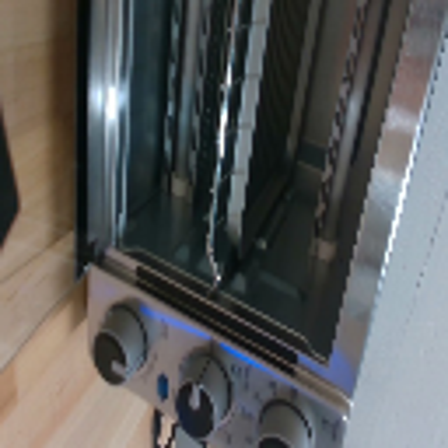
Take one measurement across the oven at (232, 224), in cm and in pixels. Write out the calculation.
Real size ≈ 21.3 cm
Edge pixels: (78, 224), (397, 224)
Size in the image = 397 - 78 = 319 px
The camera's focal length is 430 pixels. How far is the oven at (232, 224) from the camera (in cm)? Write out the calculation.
Depth = focal length × real size / size in the image = 430 × 21.3 / 319 = 28.7 cm
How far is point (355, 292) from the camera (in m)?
0.27
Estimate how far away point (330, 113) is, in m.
0.52
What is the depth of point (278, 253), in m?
0.36
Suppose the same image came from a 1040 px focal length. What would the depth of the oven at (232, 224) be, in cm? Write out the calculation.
Depth = focal length × real size / size in the image = 1040 × 21.3 / 319 = 69.4 cm
